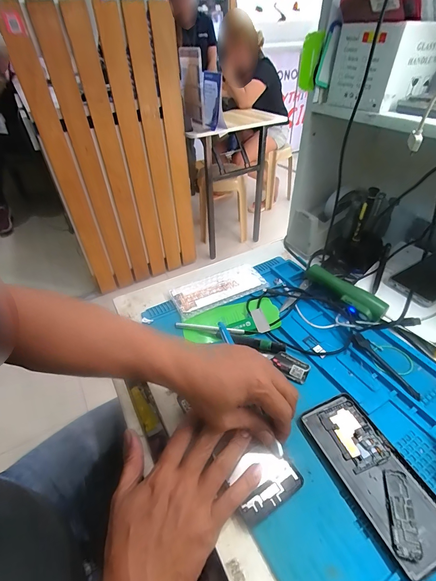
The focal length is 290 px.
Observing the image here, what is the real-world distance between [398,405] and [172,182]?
1.470 meters

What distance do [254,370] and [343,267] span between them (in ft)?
1.158

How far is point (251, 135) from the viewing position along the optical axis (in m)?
1.921

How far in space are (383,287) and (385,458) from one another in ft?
0.918

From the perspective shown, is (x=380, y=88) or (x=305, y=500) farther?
(x=380, y=88)

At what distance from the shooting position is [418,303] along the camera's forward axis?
1.520ft

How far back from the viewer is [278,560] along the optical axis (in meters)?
0.265

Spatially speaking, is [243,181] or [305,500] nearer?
[305,500]

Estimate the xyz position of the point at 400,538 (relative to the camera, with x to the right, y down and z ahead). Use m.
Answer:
(0.167, 0.227, 0.268)

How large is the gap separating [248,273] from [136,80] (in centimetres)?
102.2

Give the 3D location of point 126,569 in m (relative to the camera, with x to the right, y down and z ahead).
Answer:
(-0.077, 0.236, 0.248)

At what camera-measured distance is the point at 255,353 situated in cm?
32.9

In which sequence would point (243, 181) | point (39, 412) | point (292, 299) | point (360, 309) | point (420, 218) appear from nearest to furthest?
point (360, 309) → point (292, 299) → point (420, 218) → point (39, 412) → point (243, 181)

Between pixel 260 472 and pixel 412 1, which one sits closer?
pixel 260 472

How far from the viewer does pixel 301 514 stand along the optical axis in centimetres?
28.8

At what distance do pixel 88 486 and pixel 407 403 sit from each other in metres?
0.490

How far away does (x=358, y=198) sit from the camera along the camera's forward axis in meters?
0.523

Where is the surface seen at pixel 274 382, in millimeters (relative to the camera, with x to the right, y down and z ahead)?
(60, 99, 313)

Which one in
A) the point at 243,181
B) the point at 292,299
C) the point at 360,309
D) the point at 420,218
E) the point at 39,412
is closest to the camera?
the point at 360,309

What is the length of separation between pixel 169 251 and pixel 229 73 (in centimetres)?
107.0

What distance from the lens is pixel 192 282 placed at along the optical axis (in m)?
0.561

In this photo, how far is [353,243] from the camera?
0.542 metres

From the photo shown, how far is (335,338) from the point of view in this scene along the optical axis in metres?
0.444
